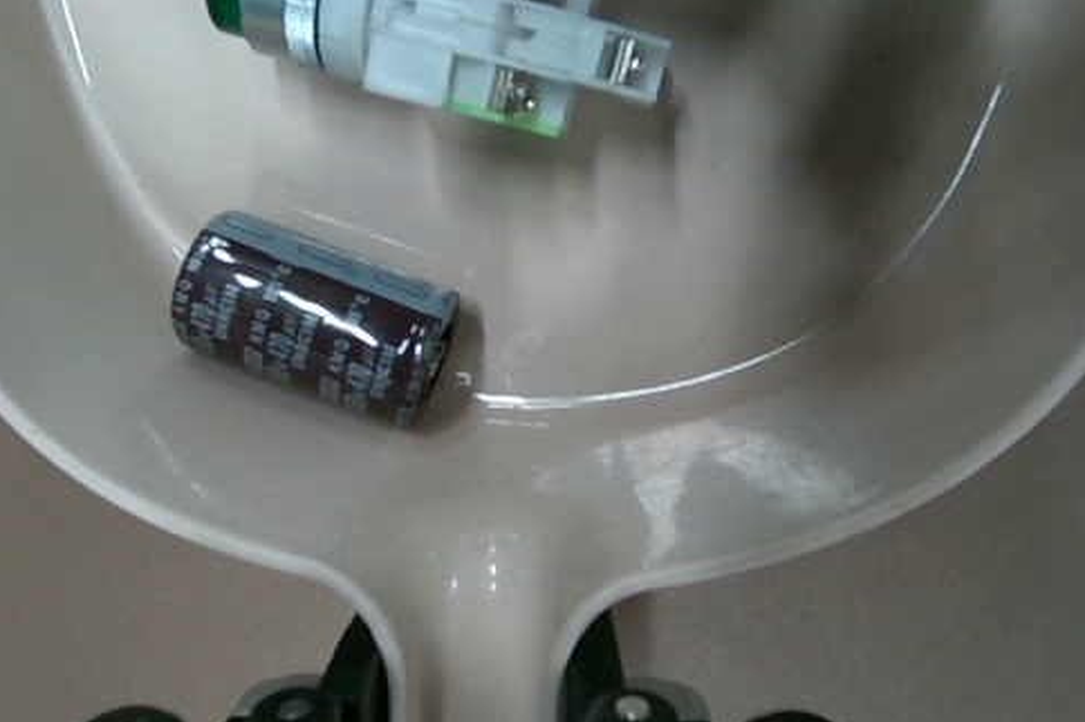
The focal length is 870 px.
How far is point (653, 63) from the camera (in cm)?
17.6
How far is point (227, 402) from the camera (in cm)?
18.5
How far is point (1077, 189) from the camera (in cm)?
16.6
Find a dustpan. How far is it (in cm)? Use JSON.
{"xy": [756, 315], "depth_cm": 19.7}
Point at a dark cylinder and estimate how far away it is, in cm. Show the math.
Position in the image: (319, 321)
Opposite edges: (179, 268), (439, 367)
Size in pixels = sqrt((439 - 179)^2 + (367 - 268)^2) = 278 px
True size ≈ 5.8 cm
Depth = focal length * true size / size in pixels = 870 * 5.8 / 278 = 18.2 cm
